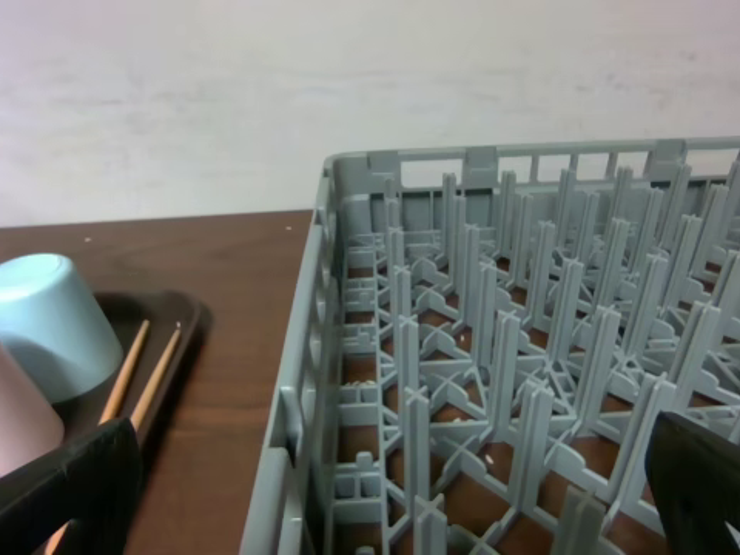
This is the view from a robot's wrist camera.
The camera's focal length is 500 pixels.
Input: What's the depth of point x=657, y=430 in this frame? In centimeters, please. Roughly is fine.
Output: About 9 centimeters from the camera.
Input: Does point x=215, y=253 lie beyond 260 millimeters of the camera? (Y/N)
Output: Y.
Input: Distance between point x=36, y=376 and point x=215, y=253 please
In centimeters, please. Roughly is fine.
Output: I get 22 centimeters.
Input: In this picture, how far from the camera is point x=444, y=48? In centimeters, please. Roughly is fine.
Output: Somewhere near 52 centimeters.
